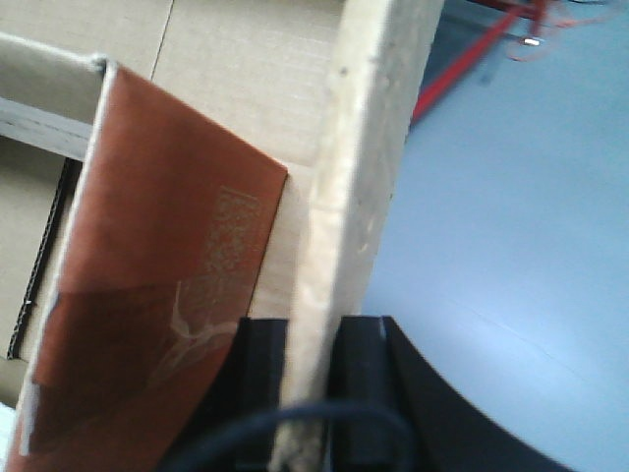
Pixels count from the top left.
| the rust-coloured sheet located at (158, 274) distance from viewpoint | 6 in |
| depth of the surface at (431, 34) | 8 in |
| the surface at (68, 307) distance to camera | 5 in |
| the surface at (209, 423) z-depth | 3 in |
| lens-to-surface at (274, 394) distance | 4 in |
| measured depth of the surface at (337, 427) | 3 in |
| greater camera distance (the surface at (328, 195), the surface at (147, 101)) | The surface at (147, 101) |
